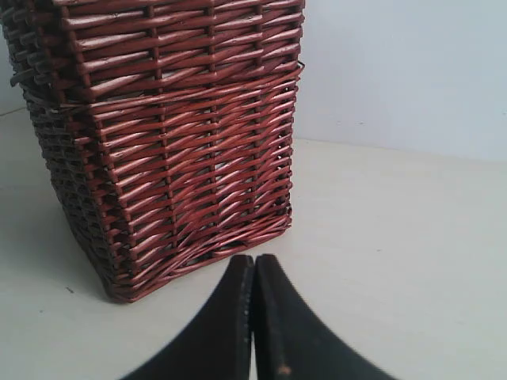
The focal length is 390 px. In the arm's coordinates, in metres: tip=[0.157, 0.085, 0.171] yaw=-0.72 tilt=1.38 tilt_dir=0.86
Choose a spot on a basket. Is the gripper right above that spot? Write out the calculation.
Basket: pixel (167, 134)
Where the gripper would land: below the image
Offset right in the image ≈ -0.068 m
Offset up in the image ≈ 0.201 m
Image right, in the arm's axes = (cos(yaw), sin(yaw)) = (cos(-0.72), sin(-0.72)) = (0.752, -0.659)
Image up, in the arm's axes = (-sin(yaw), cos(yaw)) = (0.659, 0.752)
Move = offset right × image right + offset up × image up = -0.068 × (0.752, -0.659) + 0.201 × (0.659, 0.752) = (0.081, 0.196) m
New position = tip + move = (0.157, 0.085) + (0.081, 0.196) = (0.238, 0.281) m
Distance to move = √(0.081² + 0.196²) = 0.212 m
Lined up (within 0.02 m)? 0.212 ≥ 0.02, so no
